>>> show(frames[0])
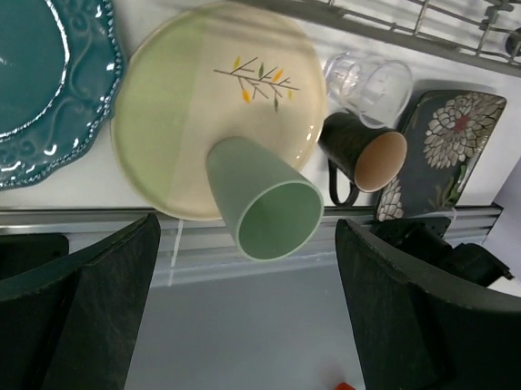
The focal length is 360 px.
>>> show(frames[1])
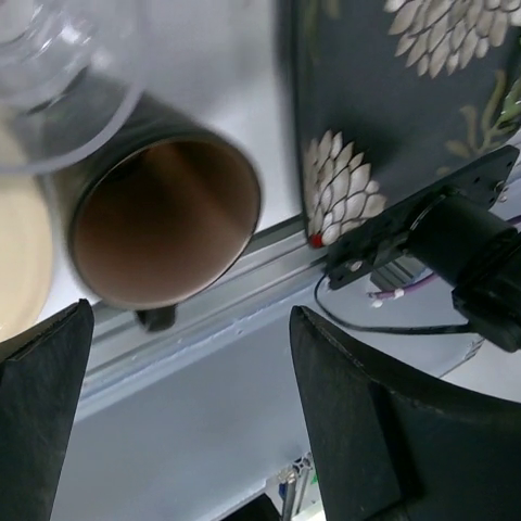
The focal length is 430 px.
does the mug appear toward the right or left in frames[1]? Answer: left
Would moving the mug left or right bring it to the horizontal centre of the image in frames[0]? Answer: left
